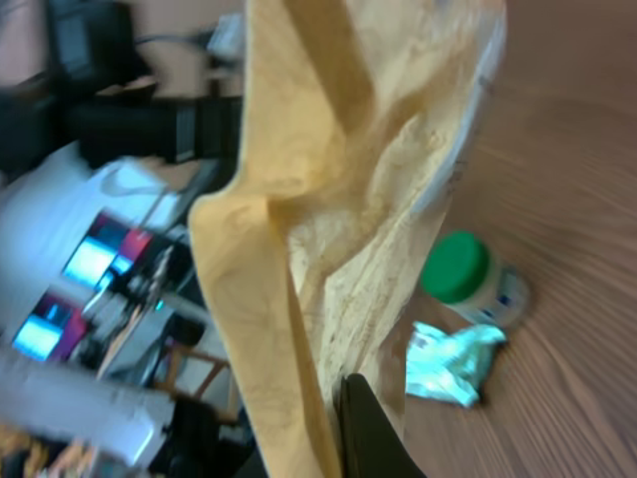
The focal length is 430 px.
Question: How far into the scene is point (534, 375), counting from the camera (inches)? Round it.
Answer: 14 inches

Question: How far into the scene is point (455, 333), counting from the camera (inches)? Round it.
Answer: 17 inches

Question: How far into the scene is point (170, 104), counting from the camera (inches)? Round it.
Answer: 15 inches

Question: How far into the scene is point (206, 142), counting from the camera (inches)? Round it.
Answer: 15 inches

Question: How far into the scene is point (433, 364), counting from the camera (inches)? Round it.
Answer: 16 inches

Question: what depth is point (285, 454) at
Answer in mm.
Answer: 61 millimetres

